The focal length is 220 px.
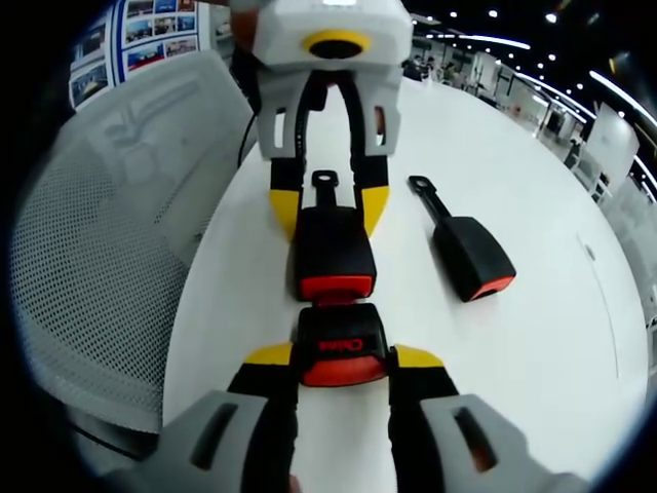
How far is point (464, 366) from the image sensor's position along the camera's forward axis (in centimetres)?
11.5

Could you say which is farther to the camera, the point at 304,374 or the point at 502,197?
the point at 502,197

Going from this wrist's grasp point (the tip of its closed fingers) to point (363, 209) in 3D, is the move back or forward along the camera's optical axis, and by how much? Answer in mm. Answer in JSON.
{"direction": "forward", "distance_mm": 27}

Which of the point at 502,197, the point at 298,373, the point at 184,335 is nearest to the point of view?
the point at 298,373

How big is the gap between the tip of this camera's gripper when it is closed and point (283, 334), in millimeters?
38

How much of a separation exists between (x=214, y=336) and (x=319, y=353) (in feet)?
0.254

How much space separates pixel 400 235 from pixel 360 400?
13.2 cm

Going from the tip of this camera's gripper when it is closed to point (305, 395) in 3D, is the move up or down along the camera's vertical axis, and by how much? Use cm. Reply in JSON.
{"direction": "down", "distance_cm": 2.2}

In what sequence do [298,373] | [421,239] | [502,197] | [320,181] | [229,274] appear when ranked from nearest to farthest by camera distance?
[298,373], [229,274], [421,239], [320,181], [502,197]

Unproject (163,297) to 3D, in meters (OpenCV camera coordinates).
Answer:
(-0.153, 0.040, 0.146)

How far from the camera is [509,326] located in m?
0.129

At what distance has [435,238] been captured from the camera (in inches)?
6.84

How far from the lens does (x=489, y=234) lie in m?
0.151

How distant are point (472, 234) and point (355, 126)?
0.401 ft

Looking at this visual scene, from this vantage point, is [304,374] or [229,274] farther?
[229,274]

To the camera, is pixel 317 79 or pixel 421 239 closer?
pixel 317 79

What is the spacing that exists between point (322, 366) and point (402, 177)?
0.217 meters

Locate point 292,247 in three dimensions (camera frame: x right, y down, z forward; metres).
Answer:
(-0.034, -0.004, 0.169)

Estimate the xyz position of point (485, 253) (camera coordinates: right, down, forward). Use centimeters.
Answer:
(11.4, 0.1, 13.8)

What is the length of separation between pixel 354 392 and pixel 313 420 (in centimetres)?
3.0

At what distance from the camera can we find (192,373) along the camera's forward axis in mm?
105

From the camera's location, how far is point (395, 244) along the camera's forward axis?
0.174 metres

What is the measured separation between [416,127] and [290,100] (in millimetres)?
340

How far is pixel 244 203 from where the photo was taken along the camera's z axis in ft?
0.649

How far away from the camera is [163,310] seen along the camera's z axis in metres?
0.140

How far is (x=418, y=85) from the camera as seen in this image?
0.789 meters

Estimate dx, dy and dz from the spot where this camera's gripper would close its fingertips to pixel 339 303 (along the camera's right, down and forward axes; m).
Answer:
(-0.002, -0.031, 0.001)
